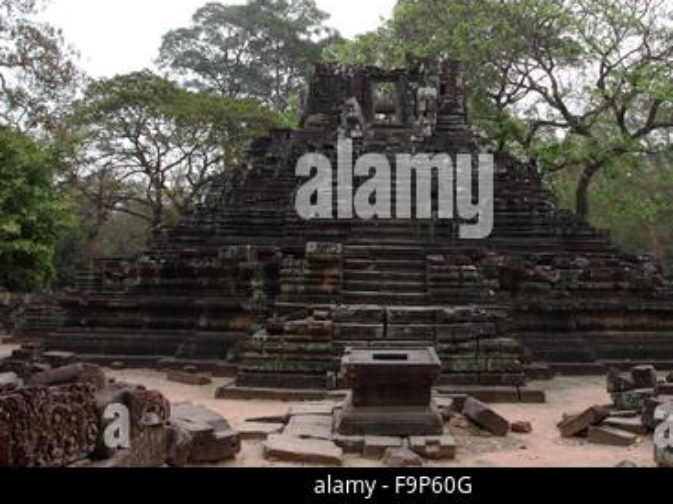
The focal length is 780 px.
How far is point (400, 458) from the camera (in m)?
6.797
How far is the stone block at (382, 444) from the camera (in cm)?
719.9
